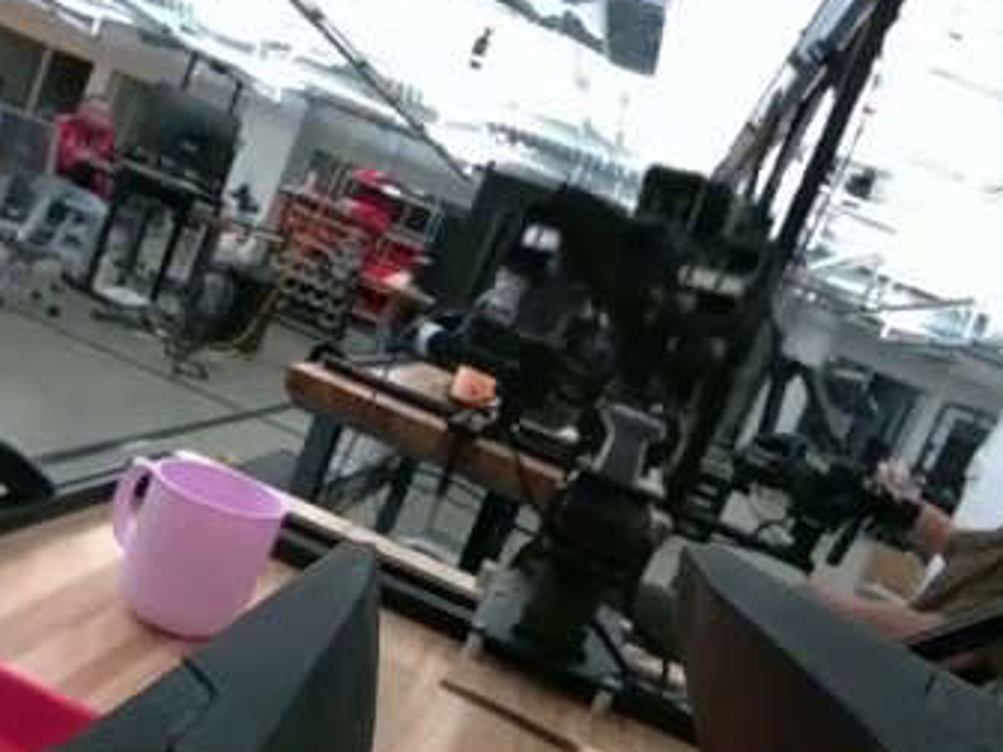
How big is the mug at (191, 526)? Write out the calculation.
Actual size ~ 11.3 cm
Endpoints: (158, 628), (213, 464)
Size in pixels = sqrt((213 - 158)**2 + (628 - 464)**2) = 173 px
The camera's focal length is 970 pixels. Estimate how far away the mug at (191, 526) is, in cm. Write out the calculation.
Distance from the camera = focal length * actual size / size in pixels = 970 * 11.3 / 173 = 63.4 cm
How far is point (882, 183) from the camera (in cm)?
474.0
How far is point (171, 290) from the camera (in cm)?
559.8
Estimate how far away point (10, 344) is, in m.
4.644
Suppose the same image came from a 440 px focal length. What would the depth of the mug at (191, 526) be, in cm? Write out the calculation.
Distance from the camera = focal length * actual size / size in pixels = 440 * 11.3 / 173 = 28.7 cm
